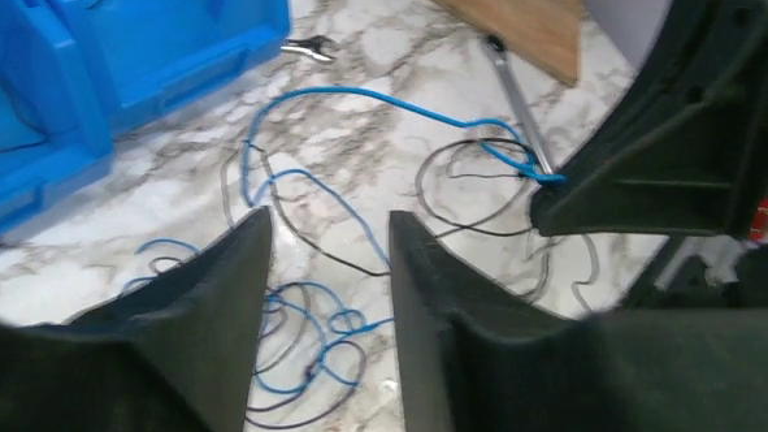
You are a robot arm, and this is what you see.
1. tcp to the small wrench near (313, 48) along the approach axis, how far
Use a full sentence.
The gripper's remaining advance to be level with the small wrench near (313, 48) is 28.9 cm.
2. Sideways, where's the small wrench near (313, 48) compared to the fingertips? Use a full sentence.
The left-right offset of the small wrench near (313, 48) with respect to the end effector is 3.1 cm to the left.
